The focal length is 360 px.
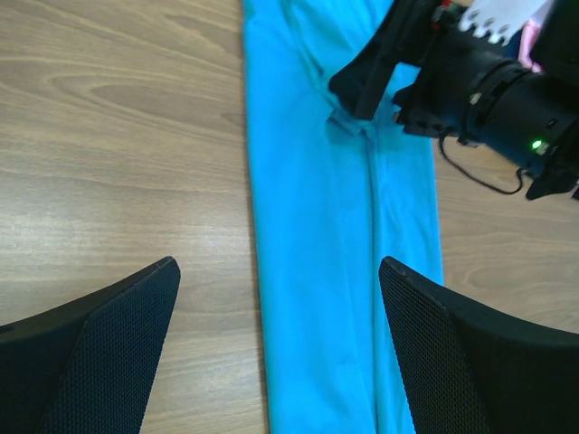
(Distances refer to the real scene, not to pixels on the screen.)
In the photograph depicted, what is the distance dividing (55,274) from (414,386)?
0.220 meters

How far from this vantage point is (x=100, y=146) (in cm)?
24.5

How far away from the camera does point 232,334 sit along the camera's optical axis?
27.6 centimetres

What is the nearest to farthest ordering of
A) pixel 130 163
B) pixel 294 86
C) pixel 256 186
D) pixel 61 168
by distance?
pixel 61 168 < pixel 130 163 < pixel 256 186 < pixel 294 86

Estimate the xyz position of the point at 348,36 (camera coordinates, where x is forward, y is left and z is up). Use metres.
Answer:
(0.365, -0.059, 0.192)

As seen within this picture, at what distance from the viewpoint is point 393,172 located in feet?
1.270

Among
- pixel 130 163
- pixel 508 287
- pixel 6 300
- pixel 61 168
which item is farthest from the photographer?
pixel 508 287

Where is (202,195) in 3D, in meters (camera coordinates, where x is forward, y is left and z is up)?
(0.277, 0.070, 0.020)

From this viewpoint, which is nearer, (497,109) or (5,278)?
(5,278)

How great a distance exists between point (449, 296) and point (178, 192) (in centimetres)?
21.8

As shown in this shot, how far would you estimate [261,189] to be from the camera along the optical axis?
30.0 cm

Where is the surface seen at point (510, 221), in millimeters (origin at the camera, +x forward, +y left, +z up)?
(502, -313, -1)

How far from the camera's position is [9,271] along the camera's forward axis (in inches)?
8.30

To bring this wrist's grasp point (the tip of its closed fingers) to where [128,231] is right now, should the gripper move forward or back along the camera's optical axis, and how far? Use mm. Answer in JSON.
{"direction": "forward", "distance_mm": 98}

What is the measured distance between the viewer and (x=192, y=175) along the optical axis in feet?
0.904

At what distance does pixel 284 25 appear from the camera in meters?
0.336

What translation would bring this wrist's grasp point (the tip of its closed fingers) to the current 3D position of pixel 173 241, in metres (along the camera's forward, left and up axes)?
(0.113, 0.082, 0.004)

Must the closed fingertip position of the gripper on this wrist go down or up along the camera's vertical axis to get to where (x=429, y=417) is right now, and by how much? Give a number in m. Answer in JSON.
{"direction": "down", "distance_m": 0.036}

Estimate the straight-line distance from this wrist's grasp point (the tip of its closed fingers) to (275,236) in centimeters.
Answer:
15.5

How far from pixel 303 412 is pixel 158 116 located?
266mm

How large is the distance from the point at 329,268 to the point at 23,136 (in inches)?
9.87

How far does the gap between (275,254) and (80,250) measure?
0.473 ft

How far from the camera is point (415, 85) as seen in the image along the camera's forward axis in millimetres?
279

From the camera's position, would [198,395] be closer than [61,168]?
No

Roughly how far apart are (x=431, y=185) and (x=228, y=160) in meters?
0.250

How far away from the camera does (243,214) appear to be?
294 mm

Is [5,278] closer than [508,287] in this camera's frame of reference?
Yes
